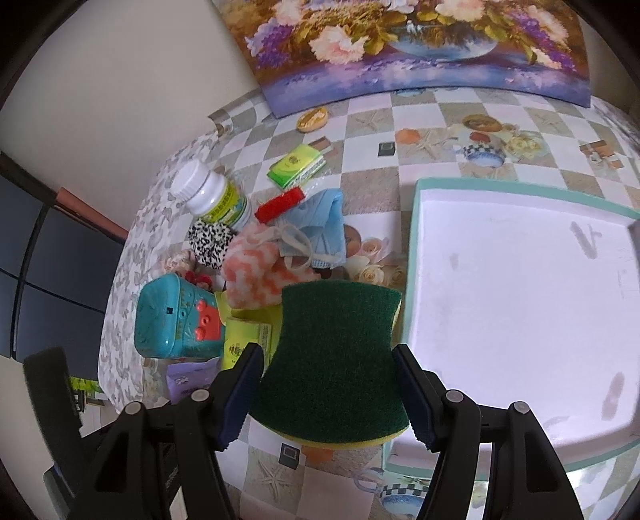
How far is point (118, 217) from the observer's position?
3.316ft

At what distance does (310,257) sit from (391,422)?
137 millimetres

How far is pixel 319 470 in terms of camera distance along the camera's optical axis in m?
0.17

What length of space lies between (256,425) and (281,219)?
0.20m

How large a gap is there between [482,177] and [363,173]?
13.0 cm

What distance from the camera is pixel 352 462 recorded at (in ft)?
0.54

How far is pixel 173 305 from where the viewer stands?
0.612 feet

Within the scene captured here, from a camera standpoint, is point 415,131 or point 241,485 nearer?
point 241,485

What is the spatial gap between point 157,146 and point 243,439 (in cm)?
80.7

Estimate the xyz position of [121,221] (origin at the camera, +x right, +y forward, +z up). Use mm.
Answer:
(-1185, 1045, 351)

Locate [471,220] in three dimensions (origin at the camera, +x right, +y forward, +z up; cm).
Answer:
(13.0, 18.3, 5.4)

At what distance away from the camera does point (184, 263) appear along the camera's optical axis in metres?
0.28

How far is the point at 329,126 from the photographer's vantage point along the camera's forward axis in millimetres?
302

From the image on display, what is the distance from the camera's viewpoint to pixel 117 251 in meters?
1.05

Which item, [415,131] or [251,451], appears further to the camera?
[415,131]

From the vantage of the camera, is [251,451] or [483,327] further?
[251,451]

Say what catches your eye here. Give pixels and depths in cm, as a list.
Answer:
- tray [520,288]: 15.1 cm

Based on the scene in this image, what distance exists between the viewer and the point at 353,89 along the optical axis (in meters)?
0.29
